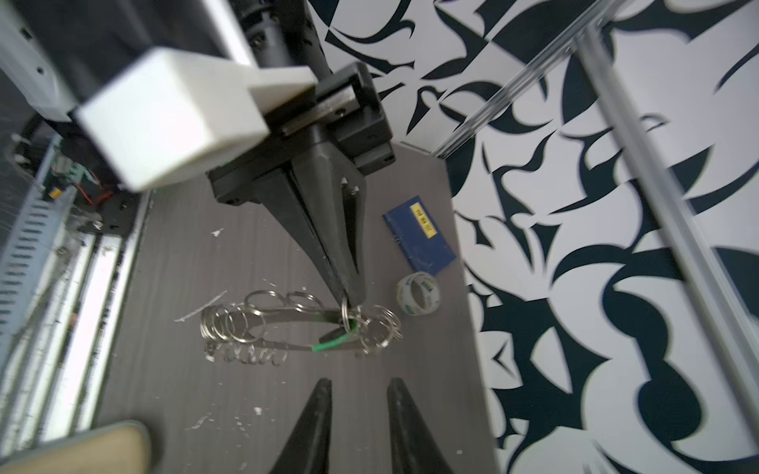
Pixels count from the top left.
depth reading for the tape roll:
57cm.
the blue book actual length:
19cm.
